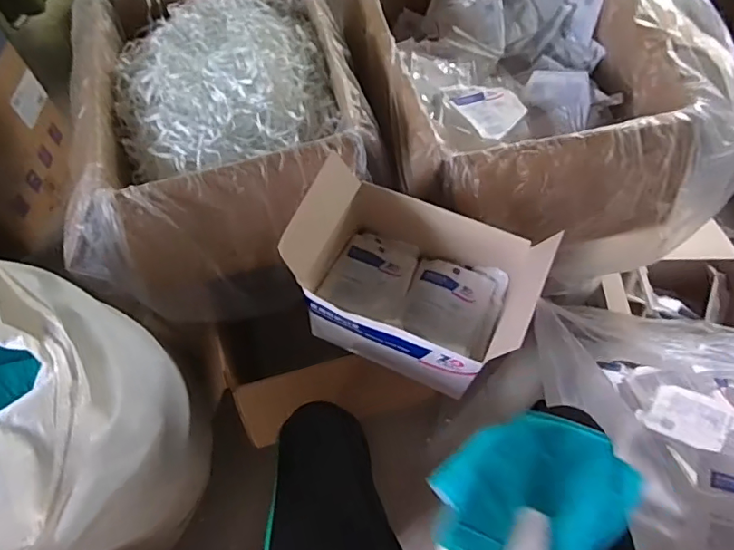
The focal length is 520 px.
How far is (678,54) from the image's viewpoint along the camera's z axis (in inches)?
35.32

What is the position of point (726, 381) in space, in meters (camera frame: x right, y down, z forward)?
(0.646, 0.191, 0.943)

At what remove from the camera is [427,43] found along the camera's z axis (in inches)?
41.74

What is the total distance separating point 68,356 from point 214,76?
1.747ft

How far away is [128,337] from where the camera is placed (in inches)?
26.76

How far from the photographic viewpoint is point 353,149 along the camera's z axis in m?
0.818

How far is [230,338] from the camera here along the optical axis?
3.331 feet

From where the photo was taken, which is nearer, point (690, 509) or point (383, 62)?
point (690, 509)

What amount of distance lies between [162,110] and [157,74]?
0.087 metres

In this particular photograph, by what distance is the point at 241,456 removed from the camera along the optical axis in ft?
3.623

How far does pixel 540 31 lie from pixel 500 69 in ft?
0.402

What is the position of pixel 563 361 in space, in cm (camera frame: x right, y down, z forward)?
(31.1, 13.7, 82.6)

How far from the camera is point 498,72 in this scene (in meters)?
1.064

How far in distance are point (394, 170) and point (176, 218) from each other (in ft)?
1.227

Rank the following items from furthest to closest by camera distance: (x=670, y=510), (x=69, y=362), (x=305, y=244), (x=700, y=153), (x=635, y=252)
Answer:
(x=635, y=252), (x=700, y=153), (x=670, y=510), (x=305, y=244), (x=69, y=362)

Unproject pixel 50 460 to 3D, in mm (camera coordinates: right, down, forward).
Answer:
(-307, 179, 487)

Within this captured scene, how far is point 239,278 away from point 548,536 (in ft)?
2.427

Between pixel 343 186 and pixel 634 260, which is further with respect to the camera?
pixel 634 260

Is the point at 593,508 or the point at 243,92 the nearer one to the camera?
the point at 593,508

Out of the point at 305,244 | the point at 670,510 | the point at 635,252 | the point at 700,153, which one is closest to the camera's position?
the point at 305,244

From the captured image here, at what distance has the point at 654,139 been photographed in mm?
827

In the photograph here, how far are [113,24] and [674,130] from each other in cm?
103.4

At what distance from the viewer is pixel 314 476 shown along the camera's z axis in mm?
640
